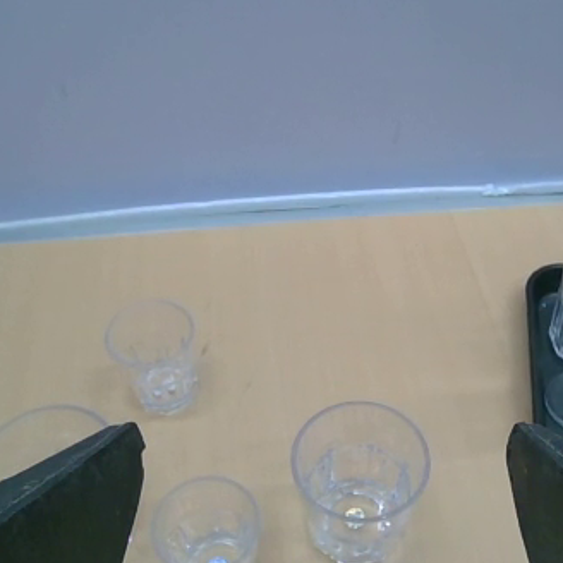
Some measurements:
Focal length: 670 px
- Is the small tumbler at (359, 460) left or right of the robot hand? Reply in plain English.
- Right.
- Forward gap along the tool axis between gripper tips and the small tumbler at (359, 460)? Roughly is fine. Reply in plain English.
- 16 centimeters along the approach axis.
